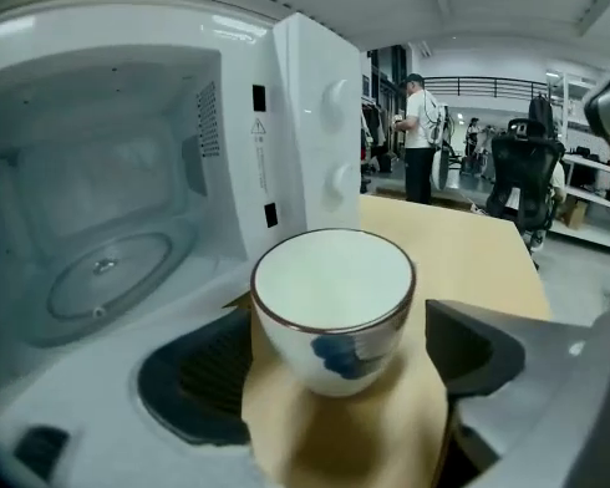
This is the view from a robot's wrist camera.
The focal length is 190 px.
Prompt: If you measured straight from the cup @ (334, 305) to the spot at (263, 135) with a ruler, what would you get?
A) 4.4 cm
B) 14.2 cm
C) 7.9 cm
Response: B

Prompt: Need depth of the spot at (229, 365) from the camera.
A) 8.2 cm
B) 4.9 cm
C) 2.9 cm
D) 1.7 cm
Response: A

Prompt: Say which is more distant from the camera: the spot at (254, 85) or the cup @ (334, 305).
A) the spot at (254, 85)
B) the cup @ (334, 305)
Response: A

